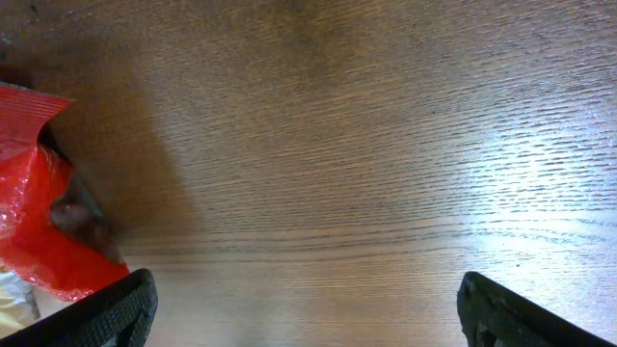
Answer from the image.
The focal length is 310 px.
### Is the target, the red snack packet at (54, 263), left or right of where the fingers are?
left

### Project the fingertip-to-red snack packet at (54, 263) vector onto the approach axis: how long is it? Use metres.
0.073

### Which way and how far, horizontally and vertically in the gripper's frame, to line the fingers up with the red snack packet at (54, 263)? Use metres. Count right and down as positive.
(-0.151, 0.056)

